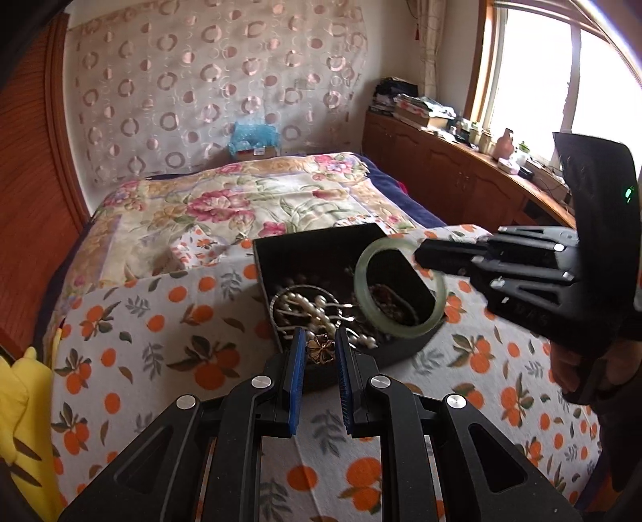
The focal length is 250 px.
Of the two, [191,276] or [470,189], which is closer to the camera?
[191,276]

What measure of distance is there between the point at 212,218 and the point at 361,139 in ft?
5.652

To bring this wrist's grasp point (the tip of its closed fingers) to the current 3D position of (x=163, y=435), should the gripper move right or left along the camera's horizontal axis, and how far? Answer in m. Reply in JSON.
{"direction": "left", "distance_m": 0.045}

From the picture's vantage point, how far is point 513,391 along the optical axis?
6.94 inches

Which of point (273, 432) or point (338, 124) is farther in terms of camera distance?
point (338, 124)

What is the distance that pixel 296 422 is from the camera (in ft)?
0.235

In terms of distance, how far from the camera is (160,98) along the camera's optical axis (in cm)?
112.0

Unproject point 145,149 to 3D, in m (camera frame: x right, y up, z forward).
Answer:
(-1.306, 0.924, 1.322)

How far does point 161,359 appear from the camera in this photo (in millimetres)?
177

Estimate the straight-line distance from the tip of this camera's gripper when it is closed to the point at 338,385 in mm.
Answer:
79

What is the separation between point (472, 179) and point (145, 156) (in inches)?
87.82

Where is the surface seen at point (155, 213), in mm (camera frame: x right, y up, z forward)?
(-691, 251, 841)

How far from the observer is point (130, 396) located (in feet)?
0.478

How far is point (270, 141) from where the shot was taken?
163.8 centimetres

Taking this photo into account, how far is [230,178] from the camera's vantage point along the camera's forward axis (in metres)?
1.056

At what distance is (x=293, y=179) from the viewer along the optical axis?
3.565 ft

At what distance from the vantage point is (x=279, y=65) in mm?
1315

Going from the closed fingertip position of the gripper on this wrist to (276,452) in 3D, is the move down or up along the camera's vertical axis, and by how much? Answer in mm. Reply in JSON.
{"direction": "down", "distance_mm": 94}

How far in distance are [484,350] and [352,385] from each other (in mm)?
217

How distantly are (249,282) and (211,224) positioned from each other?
25.39 inches

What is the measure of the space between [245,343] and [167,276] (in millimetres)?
130

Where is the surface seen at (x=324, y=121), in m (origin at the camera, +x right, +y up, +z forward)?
(0.027, 1.228, 1.732)

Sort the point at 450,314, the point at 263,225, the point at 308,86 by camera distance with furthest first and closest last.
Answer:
the point at 308,86 > the point at 263,225 > the point at 450,314

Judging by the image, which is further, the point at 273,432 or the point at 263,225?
the point at 263,225

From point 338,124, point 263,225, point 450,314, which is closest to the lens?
point 450,314

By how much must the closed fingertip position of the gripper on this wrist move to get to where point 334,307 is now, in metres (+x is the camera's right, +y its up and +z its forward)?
(0.011, 0.006, 0.073)

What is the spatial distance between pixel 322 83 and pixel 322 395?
6.726ft
